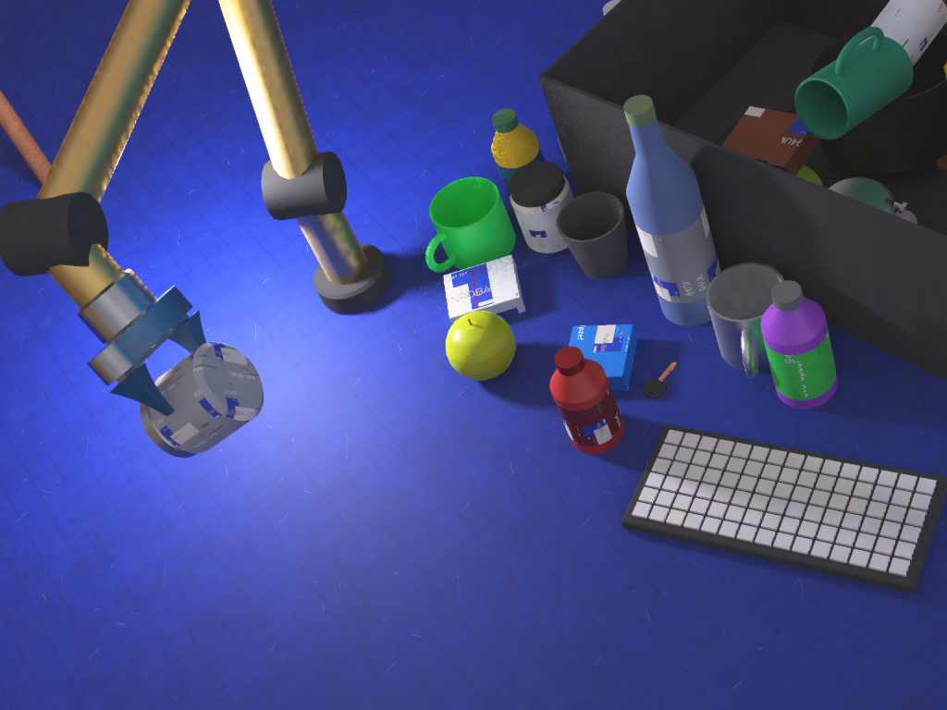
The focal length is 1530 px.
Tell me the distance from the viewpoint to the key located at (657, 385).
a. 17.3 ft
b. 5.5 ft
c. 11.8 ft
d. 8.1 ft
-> b
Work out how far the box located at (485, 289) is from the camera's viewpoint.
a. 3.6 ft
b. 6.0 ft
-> b
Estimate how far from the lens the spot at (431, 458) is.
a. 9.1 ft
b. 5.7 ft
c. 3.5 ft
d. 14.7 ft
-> b
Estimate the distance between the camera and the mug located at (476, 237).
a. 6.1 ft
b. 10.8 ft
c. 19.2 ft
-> a
